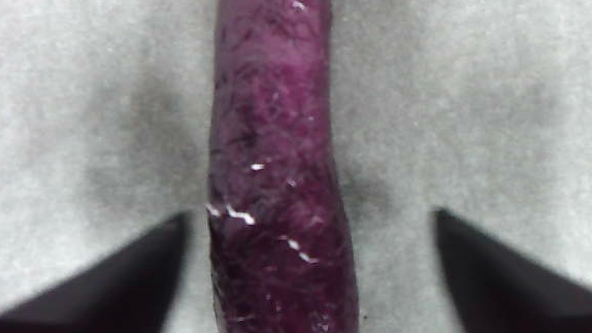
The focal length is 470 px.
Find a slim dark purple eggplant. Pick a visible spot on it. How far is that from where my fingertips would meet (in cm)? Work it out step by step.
Where the fingertips would meet: pixel (310, 224), depth ~ 13.3 cm
Slim dark purple eggplant: pixel (286, 298), depth ~ 11.5 cm
Forward = object depth - fingertip depth = 11.5 - 13.3 = -1.8 cm
Right of the fingertips ~ -0.6 cm
Down from the fingertips ~ 1.5 cm
Distance = sqrt(forward**2 + right**2 + down**2) = sqrt((-1.8)**2 + (-0.6)**2 + 1.5**2) = 2.4 cm
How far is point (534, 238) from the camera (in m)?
0.152
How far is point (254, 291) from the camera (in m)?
0.116
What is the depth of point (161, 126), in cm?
16.3
